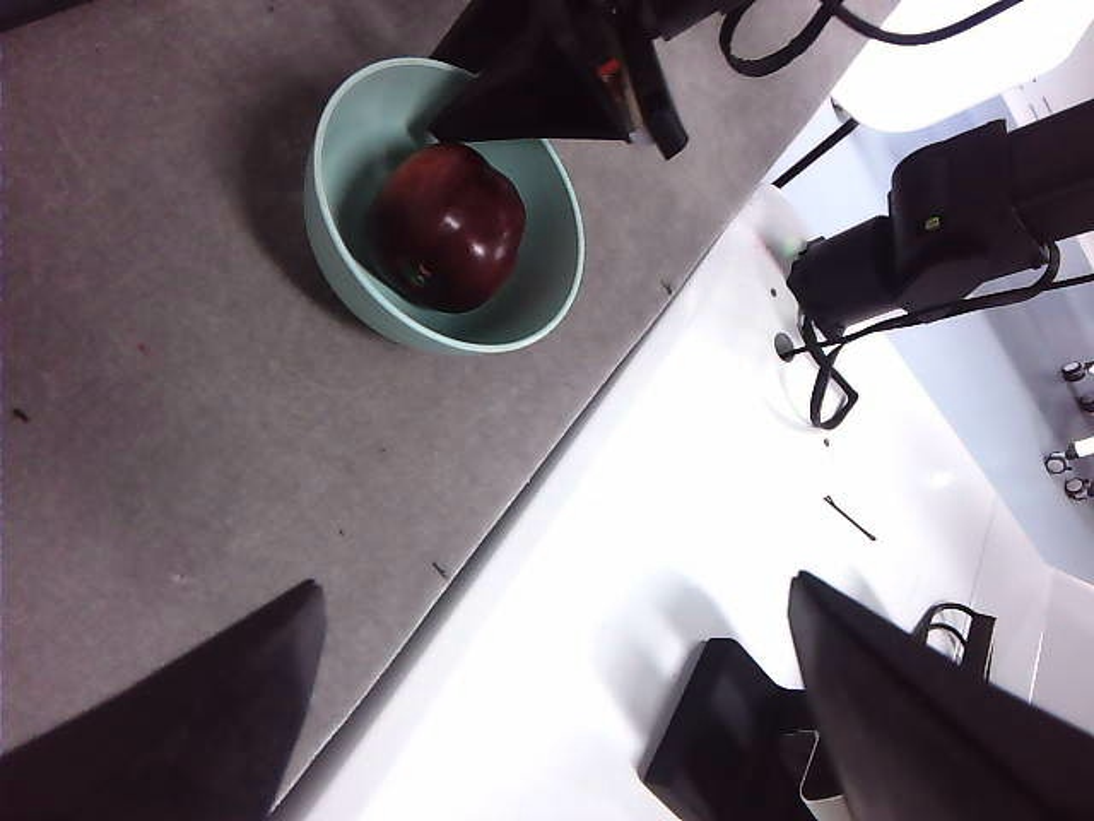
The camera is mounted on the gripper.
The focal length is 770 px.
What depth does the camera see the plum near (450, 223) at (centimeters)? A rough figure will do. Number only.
30
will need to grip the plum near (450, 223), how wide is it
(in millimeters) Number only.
63
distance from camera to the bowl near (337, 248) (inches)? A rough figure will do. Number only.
11
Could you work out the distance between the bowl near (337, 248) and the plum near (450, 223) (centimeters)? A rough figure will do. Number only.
5
